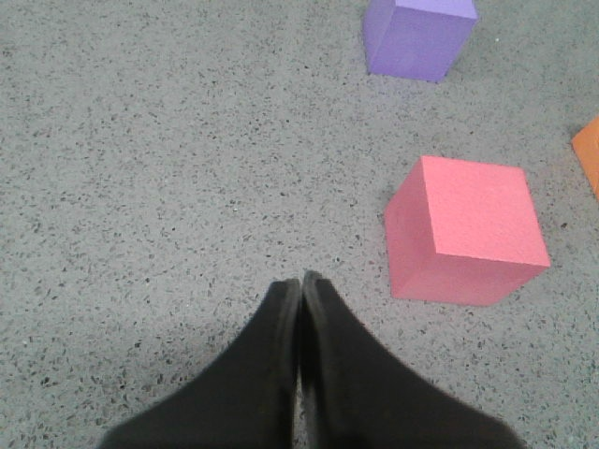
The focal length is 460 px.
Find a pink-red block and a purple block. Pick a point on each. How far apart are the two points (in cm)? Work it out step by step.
Pink-red block: pixel (464, 238), depth: about 22.2 cm
Purple block: pixel (415, 37), depth: about 33.4 cm
Gap across the image: about 13.7 cm
Depth gap = 33.4 - 22.2 = 11.2 cm
Total distance = sqrt(gap across the image^2 + depth gap^2) = sqrt(13.7^2 + 11.2^2) = 17.7 cm
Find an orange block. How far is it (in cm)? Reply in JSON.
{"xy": [585, 142], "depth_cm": 34.9}
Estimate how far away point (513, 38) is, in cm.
42.5
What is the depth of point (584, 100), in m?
0.395
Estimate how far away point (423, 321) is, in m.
0.259
